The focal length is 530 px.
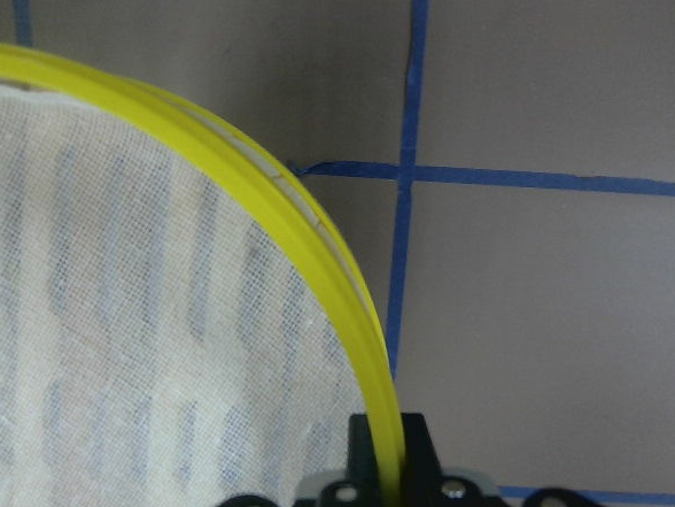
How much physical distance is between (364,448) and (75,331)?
10.0cm

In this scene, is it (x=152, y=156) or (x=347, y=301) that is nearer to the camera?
(x=347, y=301)

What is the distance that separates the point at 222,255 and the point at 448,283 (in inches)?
8.99

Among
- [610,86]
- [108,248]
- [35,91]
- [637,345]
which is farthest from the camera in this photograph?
[637,345]

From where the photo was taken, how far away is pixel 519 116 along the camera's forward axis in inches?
12.79

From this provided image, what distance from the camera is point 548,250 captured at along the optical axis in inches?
13.67

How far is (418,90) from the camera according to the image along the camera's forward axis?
324mm

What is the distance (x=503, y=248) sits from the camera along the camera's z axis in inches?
13.73

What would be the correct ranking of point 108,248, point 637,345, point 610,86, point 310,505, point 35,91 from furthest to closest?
point 637,345 > point 610,86 > point 108,248 > point 35,91 > point 310,505

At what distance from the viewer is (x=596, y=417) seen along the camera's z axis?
38.4 centimetres

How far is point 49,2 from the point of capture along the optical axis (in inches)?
12.54

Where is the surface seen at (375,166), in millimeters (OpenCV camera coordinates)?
(25, -56, 338)

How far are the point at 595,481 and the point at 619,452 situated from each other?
3.0 centimetres

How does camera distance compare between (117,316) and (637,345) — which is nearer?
(117,316)

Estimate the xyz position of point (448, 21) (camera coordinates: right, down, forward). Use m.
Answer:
(0.066, -0.138, 0.312)

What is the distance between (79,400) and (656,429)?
39.0 centimetres

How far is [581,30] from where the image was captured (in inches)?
12.20

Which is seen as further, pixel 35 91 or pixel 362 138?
pixel 362 138

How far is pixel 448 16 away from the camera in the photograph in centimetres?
31.2

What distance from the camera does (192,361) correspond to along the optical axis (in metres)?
0.172

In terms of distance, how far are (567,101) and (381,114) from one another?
0.114 meters

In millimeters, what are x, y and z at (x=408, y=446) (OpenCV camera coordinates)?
(18, 50, 137)

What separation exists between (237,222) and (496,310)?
0.835 ft
